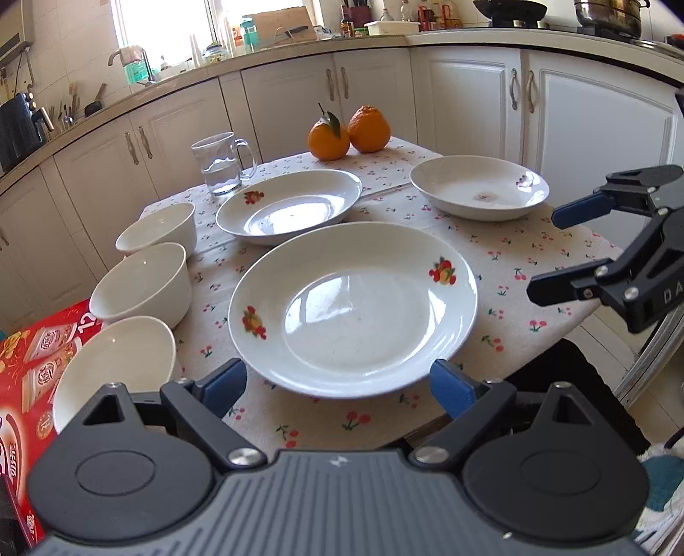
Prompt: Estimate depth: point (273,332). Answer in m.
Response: 0.234 metres.

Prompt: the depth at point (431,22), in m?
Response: 1.168 metres.

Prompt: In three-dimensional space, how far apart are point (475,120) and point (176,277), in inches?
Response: 46.4 inches.

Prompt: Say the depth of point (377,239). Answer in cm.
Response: 28.5 centimetres.

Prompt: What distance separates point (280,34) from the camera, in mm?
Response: 1206 millimetres.

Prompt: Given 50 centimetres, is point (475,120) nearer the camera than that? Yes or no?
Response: No.

